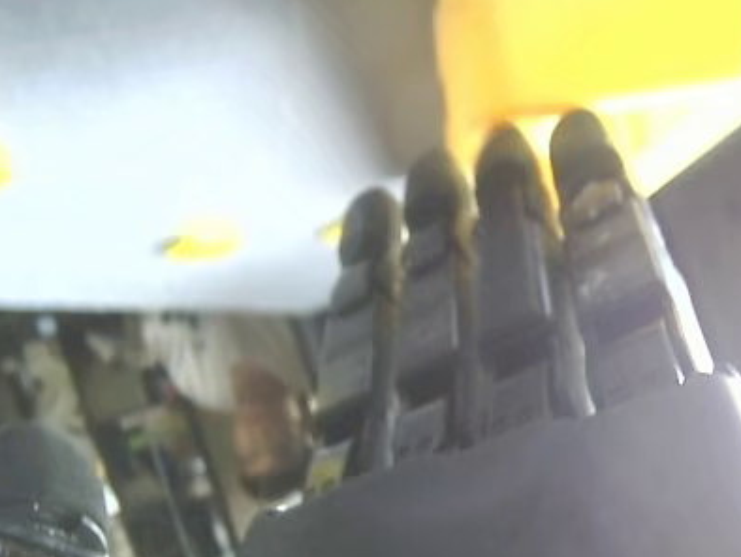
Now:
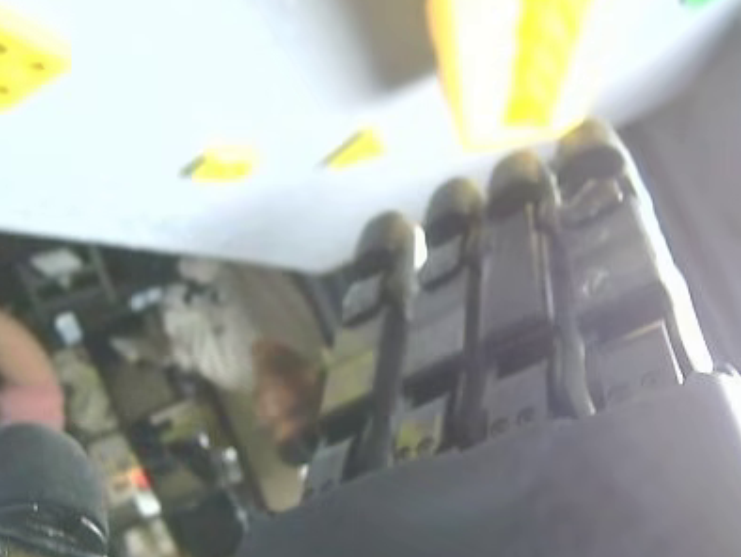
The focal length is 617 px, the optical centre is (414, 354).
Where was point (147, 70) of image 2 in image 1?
[111, 169]
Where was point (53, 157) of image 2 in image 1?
[0, 244]
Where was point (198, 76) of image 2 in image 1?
[173, 172]
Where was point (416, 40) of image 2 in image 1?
[429, 134]
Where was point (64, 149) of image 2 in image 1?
[13, 238]
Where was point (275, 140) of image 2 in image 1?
[263, 219]
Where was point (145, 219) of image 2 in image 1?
[112, 287]
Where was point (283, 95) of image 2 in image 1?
[273, 183]
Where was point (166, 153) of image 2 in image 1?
[136, 235]
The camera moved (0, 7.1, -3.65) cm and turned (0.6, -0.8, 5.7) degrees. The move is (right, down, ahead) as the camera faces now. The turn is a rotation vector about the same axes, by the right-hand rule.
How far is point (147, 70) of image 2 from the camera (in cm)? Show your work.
Match in image 1: (111, 169)
Lens distortion: small
Without the rotation = (111, 169) rotated by (-0.6, 0.8, -5.7) degrees = (106, 207)
Disparity in y = 207 - 70 = 137 px
Pixels from centre = 207 - 354 = -147 px
Depth = (focal length * move down - pixels from centre * move ahead) / disparity = (617 * 7.1 - (-147) * (-3.65)) / 137 = (4380.7 - 536.55) / 137 = 3844.15 / 137 = 28.1 cm
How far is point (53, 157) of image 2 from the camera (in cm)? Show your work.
Match in image 1: (0, 244)
Lens distortion: small
Without the rotation = (0, 244) rotated by (-0.6, 0.8, -5.7) degrees = (5, 292)
Disparity in y = 292 - 157 = 135 px
Pixels from centre = 292 - 354 = -62 px
Depth = (focal length * move down - pixels from centre * move ahead) / disparity = (617 * 7.1 - (-62) * (-3.65)) / 135 = (4380.7 - 226.3) / 135 = 4154.4 / 135 = 30.8 cm
